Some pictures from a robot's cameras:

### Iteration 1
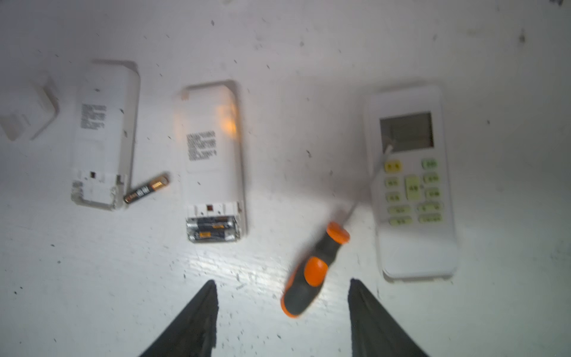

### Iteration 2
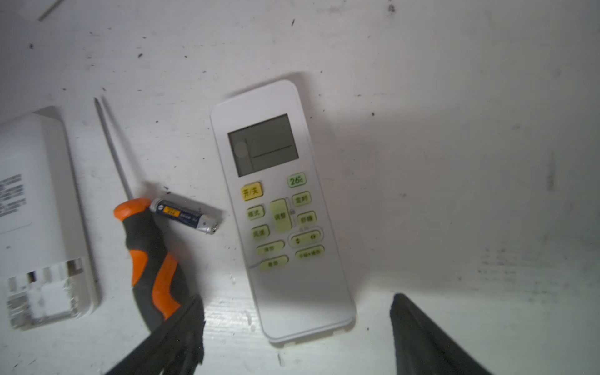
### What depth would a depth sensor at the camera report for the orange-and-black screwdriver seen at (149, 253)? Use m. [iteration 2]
roughly 0.122 m

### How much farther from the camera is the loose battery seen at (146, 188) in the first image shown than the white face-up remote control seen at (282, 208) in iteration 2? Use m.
0.068 m

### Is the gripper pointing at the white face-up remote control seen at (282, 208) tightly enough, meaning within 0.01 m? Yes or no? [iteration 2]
no

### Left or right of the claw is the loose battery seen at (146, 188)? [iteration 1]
left

